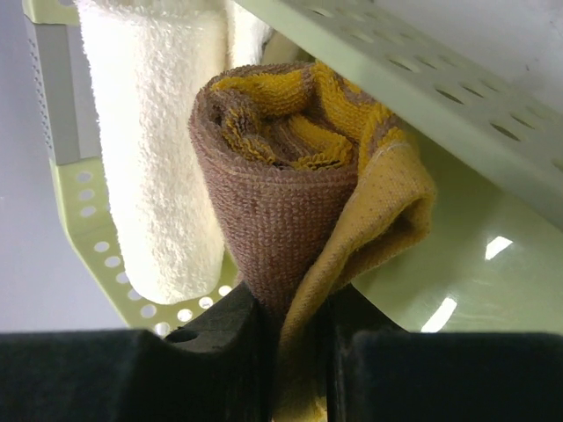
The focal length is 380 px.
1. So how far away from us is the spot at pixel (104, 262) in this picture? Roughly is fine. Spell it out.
Two hundred sixty millimetres
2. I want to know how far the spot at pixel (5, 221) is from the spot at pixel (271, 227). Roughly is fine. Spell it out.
Two hundred forty-six millimetres
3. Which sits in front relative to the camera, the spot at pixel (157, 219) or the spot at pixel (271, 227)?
The spot at pixel (271, 227)
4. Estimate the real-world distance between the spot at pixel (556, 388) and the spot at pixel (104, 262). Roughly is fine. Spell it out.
Two hundred seventy millimetres
